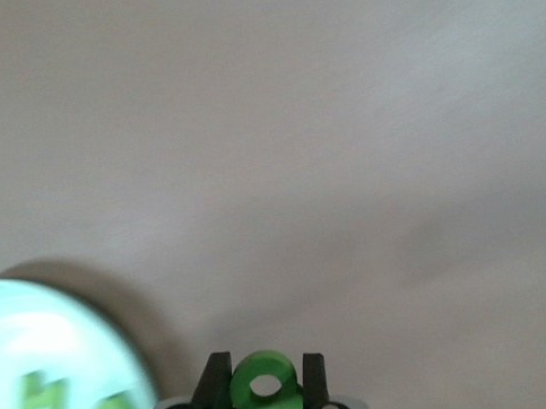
In this image, the depth of point x=1, y=225 is roughly 31.7 cm.
Seen from the camera, point x=244, y=212 lies at a depth of 26.6 cm.
Between point x=145, y=88 and point x=496, y=224, the greater distance from the camera belongs to point x=145, y=88.
